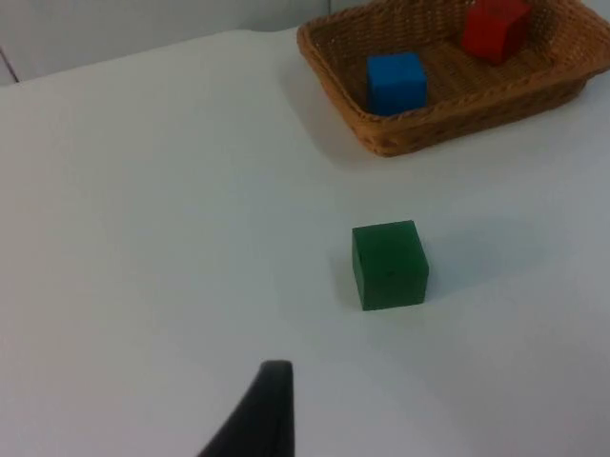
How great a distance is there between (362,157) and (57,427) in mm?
353

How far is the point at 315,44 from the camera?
619 millimetres

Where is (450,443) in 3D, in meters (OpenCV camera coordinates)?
(0.095, 0.137, 0.393)

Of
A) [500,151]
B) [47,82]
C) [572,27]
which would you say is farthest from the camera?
[47,82]

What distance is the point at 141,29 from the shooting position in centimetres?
69.6

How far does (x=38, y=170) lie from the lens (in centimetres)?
58.9

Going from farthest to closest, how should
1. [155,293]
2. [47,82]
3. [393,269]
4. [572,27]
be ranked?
[47,82]
[572,27]
[155,293]
[393,269]

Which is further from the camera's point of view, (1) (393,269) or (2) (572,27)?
(2) (572,27)

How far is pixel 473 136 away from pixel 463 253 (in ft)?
0.498

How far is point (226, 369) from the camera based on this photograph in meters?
0.437

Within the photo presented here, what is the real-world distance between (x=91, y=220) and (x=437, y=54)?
411mm

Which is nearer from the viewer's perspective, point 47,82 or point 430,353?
point 430,353

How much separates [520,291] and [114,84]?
0.496m

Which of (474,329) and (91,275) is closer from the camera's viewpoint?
(474,329)

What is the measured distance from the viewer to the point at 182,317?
469 mm

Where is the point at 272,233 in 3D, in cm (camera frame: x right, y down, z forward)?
(-3.3, -0.5, 52.0)

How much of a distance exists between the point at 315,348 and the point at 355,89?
31.2 cm

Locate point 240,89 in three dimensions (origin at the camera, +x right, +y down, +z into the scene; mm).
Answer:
(-77, -169, 660)

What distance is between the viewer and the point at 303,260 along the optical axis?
499 mm

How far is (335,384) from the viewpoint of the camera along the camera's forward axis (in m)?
0.425

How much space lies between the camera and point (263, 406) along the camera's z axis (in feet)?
0.306

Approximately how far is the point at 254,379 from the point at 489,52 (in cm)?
43.4

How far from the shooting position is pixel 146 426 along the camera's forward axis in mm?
412
